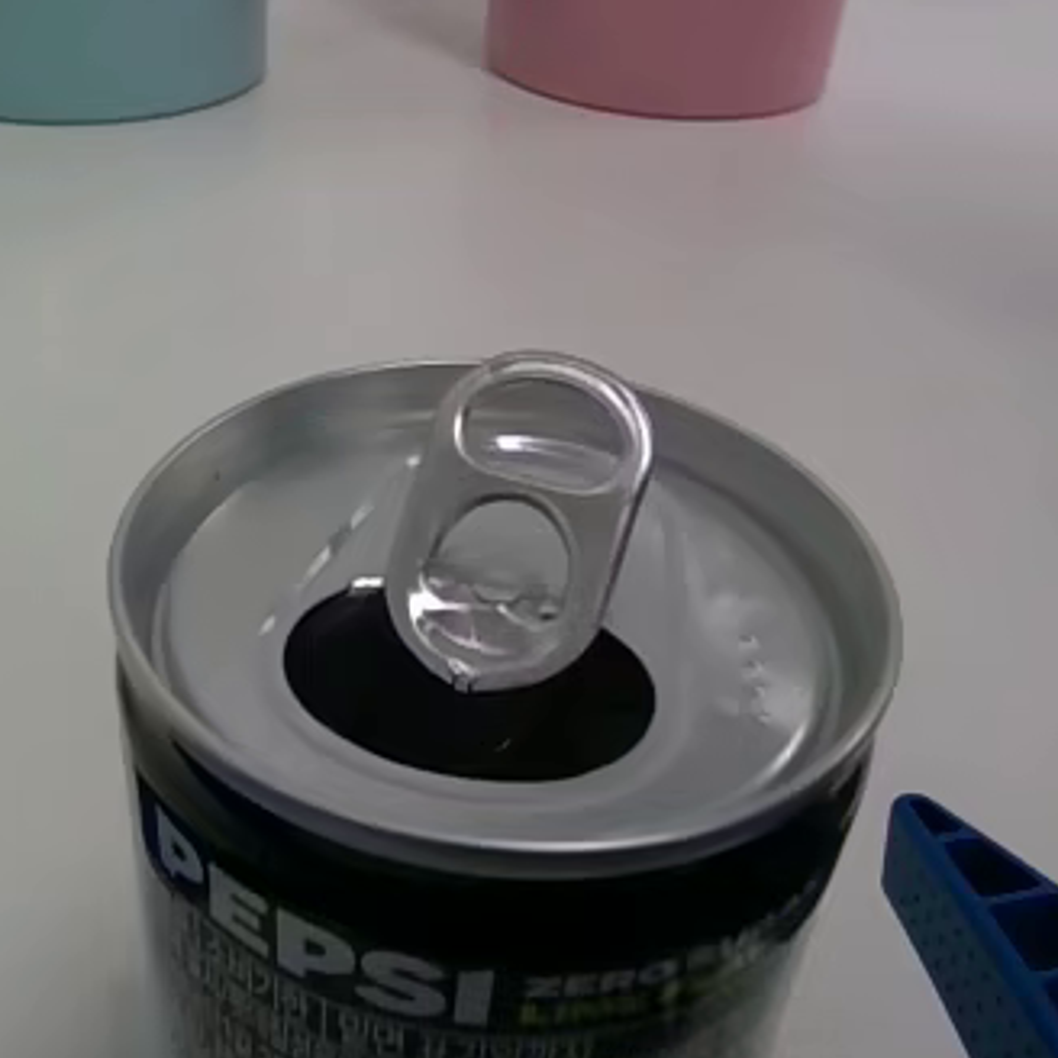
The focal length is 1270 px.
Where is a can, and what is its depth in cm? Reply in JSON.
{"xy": [485, 827], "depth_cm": 6.8}
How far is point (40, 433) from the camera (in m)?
0.29
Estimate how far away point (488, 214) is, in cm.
41.5
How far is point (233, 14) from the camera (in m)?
0.48
